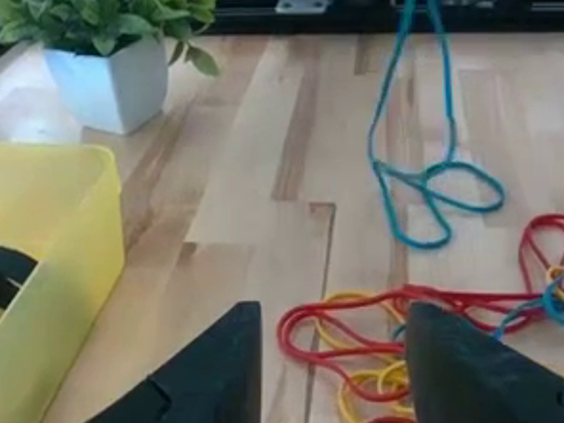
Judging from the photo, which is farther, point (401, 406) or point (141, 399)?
point (401, 406)

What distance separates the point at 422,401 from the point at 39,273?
8.11 inches

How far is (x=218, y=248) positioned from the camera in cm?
35.7

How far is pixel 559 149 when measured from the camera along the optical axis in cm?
41.5

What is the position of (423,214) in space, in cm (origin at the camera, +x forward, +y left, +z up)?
(36.9, -8.4, -0.2)

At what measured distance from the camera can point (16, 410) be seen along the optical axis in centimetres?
25.1

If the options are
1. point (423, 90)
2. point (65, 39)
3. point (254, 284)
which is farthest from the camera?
point (423, 90)

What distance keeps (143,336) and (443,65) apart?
1.171ft

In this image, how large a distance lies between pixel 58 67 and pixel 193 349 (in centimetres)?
40.7

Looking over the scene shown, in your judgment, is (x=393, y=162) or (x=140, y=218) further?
(x=393, y=162)

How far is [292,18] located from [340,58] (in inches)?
3.04

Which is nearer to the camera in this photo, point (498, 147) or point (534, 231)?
point (534, 231)

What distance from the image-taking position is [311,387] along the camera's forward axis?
10.80 inches

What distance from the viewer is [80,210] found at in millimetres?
290

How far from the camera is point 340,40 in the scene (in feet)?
1.920

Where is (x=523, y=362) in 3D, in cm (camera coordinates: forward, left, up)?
(8.0, -3.1, -2.0)

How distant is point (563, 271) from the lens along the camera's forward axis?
0.320 metres

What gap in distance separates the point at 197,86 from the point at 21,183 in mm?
214

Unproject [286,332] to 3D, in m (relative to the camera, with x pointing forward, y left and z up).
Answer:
(0.299, -0.002, -0.059)

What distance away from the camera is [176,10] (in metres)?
0.428

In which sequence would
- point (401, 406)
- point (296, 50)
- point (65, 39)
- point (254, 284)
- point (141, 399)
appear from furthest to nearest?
1. point (296, 50)
2. point (65, 39)
3. point (254, 284)
4. point (401, 406)
5. point (141, 399)

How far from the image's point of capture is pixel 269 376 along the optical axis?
281mm

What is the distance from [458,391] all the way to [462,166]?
34.1 cm
